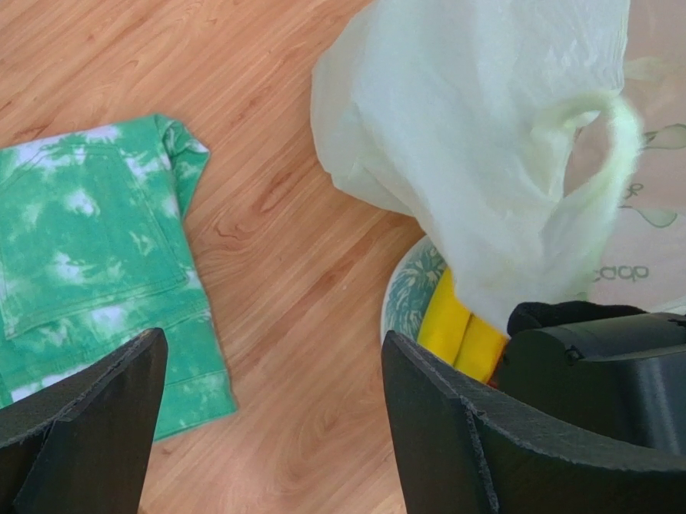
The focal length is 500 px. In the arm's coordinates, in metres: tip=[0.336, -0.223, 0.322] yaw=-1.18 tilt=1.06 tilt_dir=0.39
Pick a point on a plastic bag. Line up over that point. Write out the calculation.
Plastic bag: at (493, 128)
Spot straight below the gripper: (277, 366)
Offset right in the picture ≈ 0.136 m
Offset up in the picture ≈ 0.144 m
Picture right, in the arm's axes = (cos(yaw), sin(yaw)) = (cos(-1.18), sin(-1.18)) = (0.381, -0.925)
Picture up, in the arm's axes = (-sin(yaw), cos(yaw)) = (0.925, 0.381)
Move = offset right · picture right + offset up · picture up = 0.136 · (0.381, -0.925) + 0.144 · (0.925, 0.381) = (0.185, -0.071) m
Target = tip + move = (0.336, -0.223) + (0.185, -0.071) = (0.521, -0.294) m
Length of the move = √(0.185² + (-0.071)²) = 0.198 m
Lined up to begin with (within 0.02 m)? 0.198 ≥ 0.02, so no
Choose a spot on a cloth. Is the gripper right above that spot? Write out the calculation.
Cloth: at (67, 253)
Spot straight below the gripper: (277, 366)
Offset right in the picture ≈ -0.182 m
Offset up in the picture ≈ 0.094 m
Picture right, in the arm's axes = (cos(yaw), sin(yaw)) = (cos(-1.18), sin(-1.18)) = (0.381, -0.925)
Picture up, in the arm's axes = (-sin(yaw), cos(yaw)) = (0.925, 0.381)
Move = offset right · picture right + offset up · picture up = -0.182 · (0.381, -0.925) + 0.094 · (0.925, 0.381) = (0.018, 0.204) m
Target = tip + move = (0.336, -0.223) + (0.018, 0.204) = (0.354, -0.019) m
Length of the move = √(0.018² + 0.204²) = 0.205 m
Lined up (within 0.02 m)? 0.205 ≥ 0.02, so no
